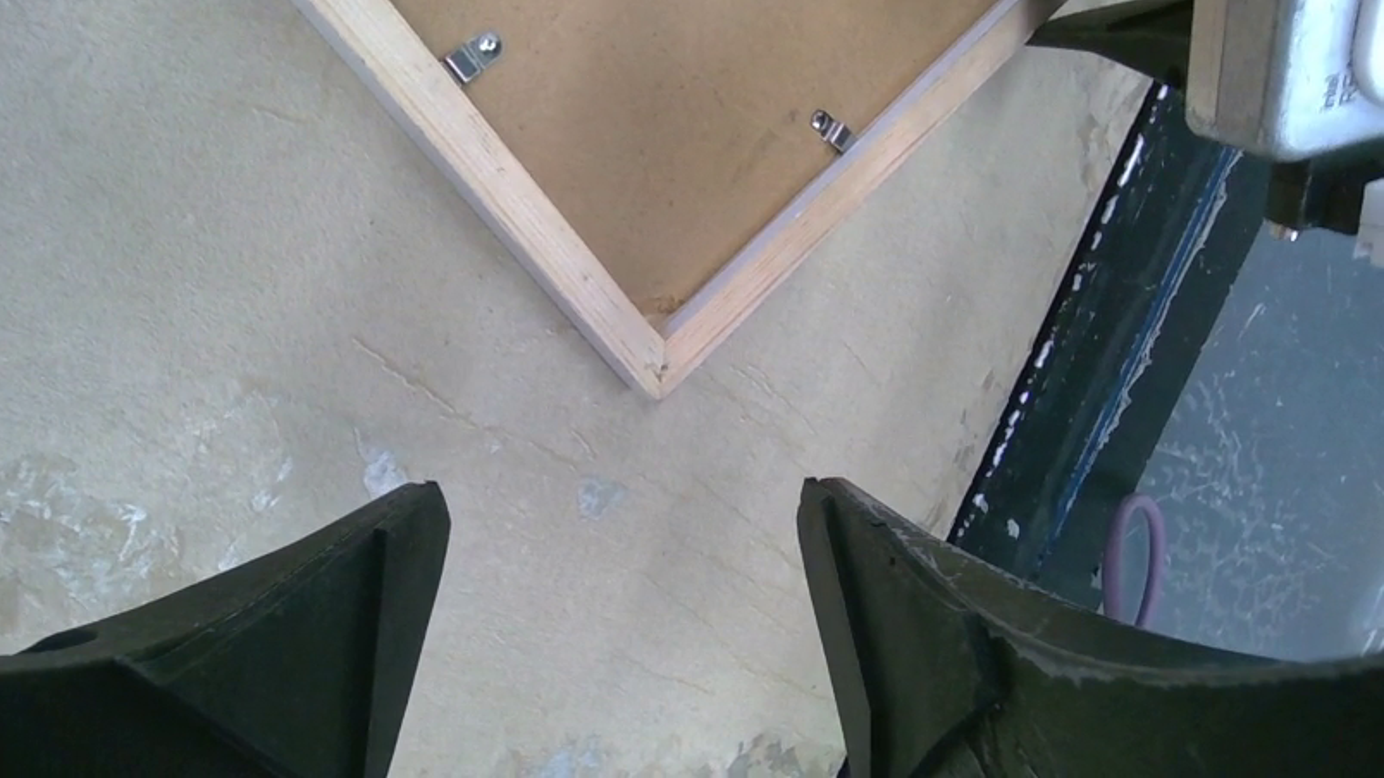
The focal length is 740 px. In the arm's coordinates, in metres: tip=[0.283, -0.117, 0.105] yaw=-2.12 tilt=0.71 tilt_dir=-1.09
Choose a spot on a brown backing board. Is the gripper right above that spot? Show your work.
Brown backing board: pixel (656, 85)
Where the gripper would land: (517, 388)
Error right in the image ≈ 0.043 m
Error up in the image ≈ 0.091 m
Image right, in the arm's axes = (cos(yaw), sin(yaw)) = (cos(-2.12), sin(-2.12)) = (-0.522, -0.853)
Image up, in the arm's axes = (-sin(yaw), cos(yaw)) = (0.853, -0.522)
Move = error right × image right + error up × image up = 0.043 × (-0.522, -0.853) + 0.091 × (0.853, -0.522) = (0.055, -0.084) m
Target = tip + move = (0.283, -0.117) + (0.055, -0.084) = (0.338, -0.201) m
Length of the move = √(0.055² + (-0.084)²) = 0.100 m
Lined up (within 0.02 m)? 0.100 ≥ 0.02, so no
